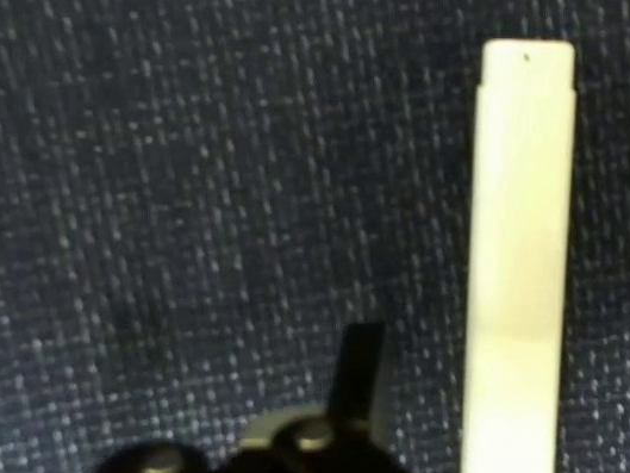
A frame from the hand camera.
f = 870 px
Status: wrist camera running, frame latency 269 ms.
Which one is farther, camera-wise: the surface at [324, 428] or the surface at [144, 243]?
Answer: surface at [144, 243]
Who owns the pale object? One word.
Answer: Unknown
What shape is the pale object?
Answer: Long and narrow, with a stepped end
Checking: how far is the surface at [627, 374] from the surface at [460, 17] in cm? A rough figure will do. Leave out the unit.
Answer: 7
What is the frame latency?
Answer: The frame latency is 269 ms.
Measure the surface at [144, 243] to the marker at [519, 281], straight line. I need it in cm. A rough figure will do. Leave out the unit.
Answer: 7
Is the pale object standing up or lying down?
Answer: It is lying down on the dark woven surface.
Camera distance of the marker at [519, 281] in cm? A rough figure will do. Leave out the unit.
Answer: 15
